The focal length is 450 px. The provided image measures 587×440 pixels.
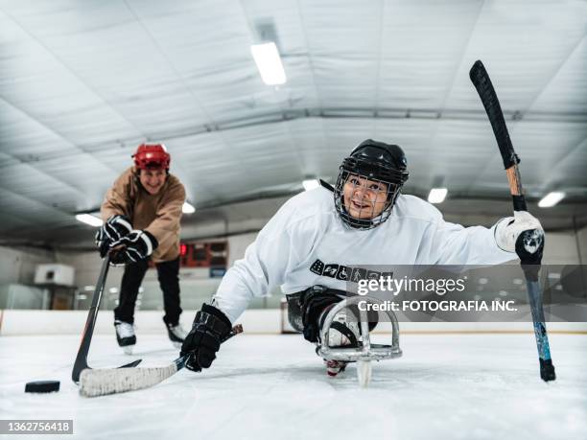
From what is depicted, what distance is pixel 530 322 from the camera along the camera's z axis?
6.69m

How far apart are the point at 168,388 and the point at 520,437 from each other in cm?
87

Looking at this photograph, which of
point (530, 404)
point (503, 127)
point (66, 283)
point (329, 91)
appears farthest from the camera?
point (66, 283)

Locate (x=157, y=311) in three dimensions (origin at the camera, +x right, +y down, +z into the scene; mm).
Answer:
(-2197, 1475, 7348)

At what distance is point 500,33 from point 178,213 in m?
3.76

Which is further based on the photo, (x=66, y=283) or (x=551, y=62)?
(x=66, y=283)

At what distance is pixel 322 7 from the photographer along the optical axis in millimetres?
4234

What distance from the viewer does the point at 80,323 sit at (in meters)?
7.26

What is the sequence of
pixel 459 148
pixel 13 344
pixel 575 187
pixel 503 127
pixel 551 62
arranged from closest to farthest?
1. pixel 503 127
2. pixel 13 344
3. pixel 551 62
4. pixel 459 148
5. pixel 575 187

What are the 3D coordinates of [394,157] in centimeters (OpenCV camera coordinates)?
(32, -20, 143)

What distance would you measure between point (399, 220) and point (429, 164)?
6.96 metres

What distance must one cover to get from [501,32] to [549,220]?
7717mm

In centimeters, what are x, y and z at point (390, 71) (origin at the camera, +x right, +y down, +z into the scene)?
(114, -174, 532)

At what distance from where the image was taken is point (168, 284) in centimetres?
288

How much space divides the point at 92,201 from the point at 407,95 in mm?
6782

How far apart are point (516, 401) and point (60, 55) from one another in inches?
205

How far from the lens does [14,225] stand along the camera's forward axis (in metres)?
10.9

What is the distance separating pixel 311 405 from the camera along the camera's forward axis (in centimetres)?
101

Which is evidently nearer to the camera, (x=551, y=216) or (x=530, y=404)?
(x=530, y=404)

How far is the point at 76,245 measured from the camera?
12867 millimetres

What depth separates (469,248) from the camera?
5.09 ft

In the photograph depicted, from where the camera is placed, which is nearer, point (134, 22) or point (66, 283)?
point (134, 22)

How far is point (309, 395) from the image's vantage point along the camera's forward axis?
114 cm
